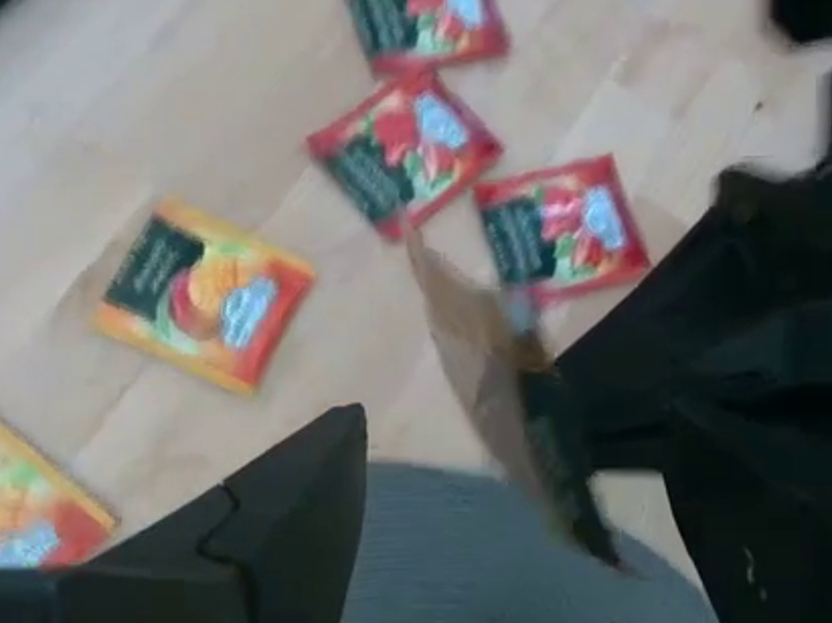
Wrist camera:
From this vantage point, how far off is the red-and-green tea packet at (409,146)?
approximately 31.8 cm
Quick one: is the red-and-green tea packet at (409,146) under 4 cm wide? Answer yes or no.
no
